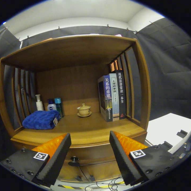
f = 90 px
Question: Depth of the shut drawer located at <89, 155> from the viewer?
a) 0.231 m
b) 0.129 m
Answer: a)

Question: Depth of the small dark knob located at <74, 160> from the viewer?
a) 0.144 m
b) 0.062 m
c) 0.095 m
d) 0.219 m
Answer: d)

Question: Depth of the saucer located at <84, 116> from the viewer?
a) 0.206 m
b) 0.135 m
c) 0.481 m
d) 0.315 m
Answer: c)

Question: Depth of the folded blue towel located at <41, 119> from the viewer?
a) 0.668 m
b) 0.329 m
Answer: b)

